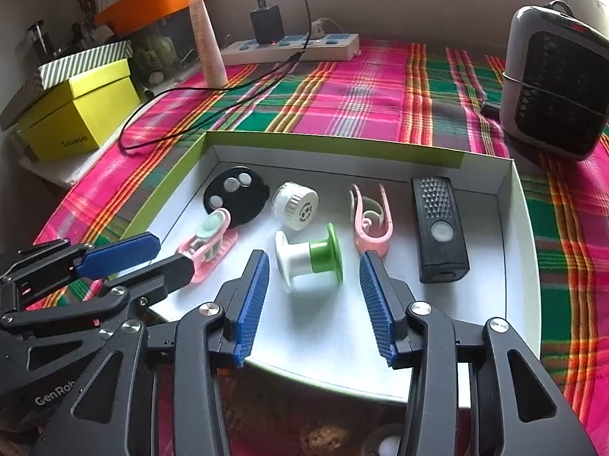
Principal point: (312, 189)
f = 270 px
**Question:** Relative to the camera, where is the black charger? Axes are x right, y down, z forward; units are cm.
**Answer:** (-7.5, -28.0, 39.5)

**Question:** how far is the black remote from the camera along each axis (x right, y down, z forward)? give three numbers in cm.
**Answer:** (6.9, 2.2, 13.4)

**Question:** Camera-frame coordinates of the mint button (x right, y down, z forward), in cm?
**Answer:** (-6.3, 2.2, 16.0)

